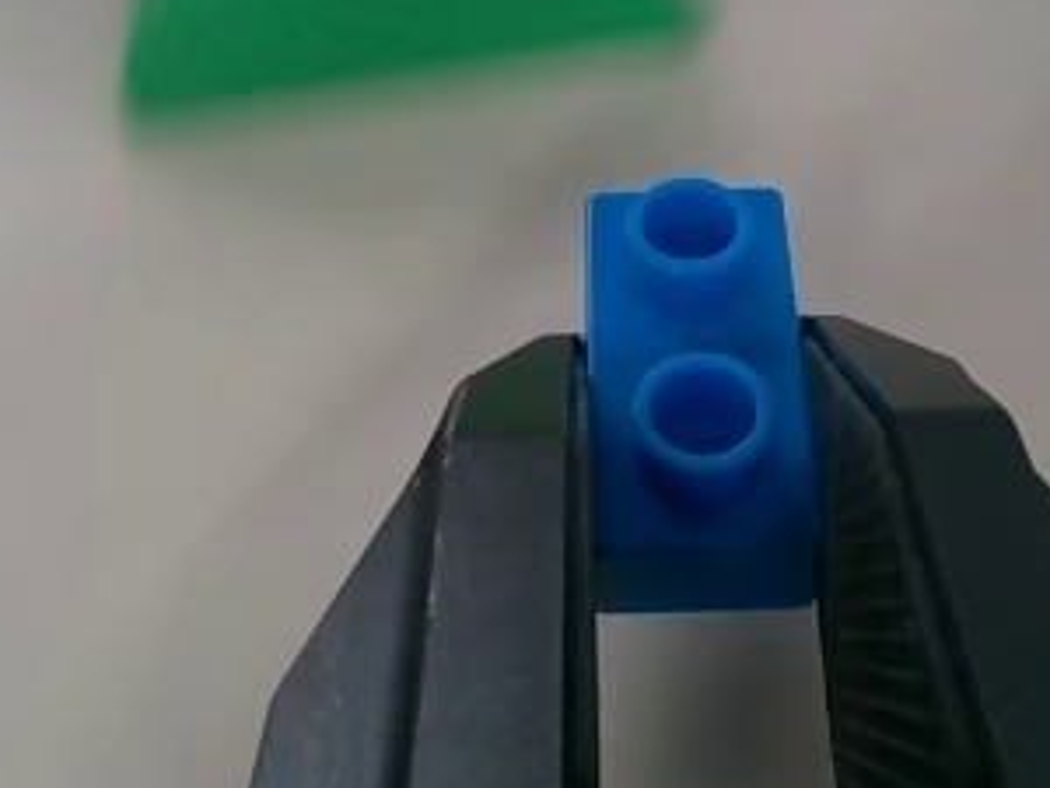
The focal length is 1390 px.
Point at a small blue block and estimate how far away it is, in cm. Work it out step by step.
Pixel: (701, 436)
Edge pixels: (691, 179), (712, 606)
Apparent size = sqrt((712 - 691)^2 + (606 - 179)^2) = 428 px
Physical size ≈ 3.1 cm
Depth = focal length * physical size / apparent size = 1390 * 3.1 / 428 = 10.1 cm
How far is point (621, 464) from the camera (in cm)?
9.0
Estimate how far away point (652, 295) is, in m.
0.099
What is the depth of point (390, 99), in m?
0.148
